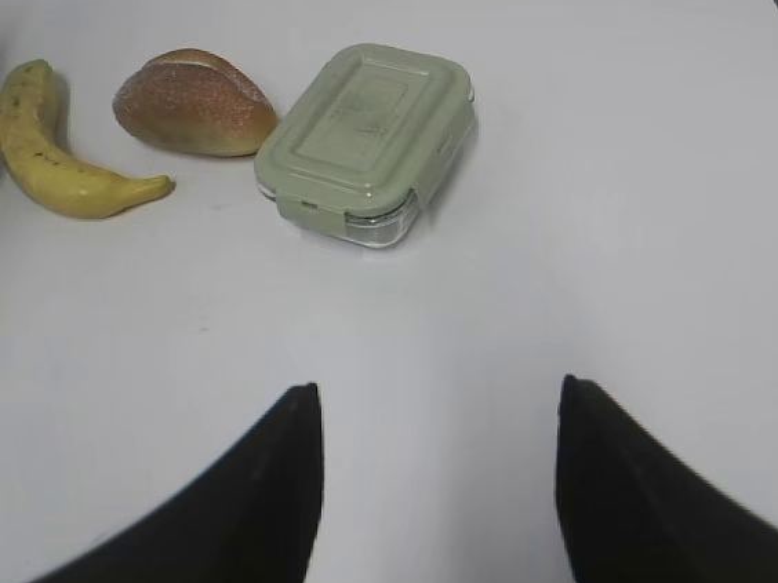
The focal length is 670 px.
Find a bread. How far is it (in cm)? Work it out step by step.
Position in the image: (188, 101)
Endpoints: (176, 149), (221, 59)
Size in pixels = sqrt((221 - 176)^2 + (149 - 59)^2) = 101 px
Actual size: about 7.1 cm
Depth = focal length * actual size / size in pixels = 670 * 7.1 / 101 = 47.1 cm
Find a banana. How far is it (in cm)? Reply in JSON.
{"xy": [65, 183], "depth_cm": 44.5}
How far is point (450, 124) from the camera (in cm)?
42.1
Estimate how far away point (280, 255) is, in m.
0.44
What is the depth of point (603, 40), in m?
0.54
